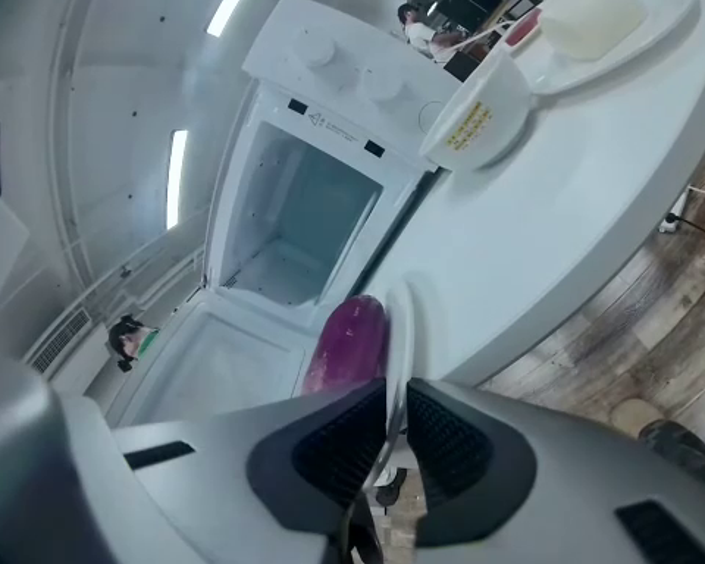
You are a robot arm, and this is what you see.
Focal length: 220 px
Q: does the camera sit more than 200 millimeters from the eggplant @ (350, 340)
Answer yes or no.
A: No
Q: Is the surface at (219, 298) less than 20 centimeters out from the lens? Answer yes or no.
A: No
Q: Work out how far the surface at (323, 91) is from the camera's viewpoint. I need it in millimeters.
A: 178 millimeters
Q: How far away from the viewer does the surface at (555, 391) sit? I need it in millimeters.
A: 488 millimeters
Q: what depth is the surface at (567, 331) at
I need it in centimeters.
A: 51.8 centimeters
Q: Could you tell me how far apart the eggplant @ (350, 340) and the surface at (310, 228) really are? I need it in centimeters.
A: 47.0 centimeters
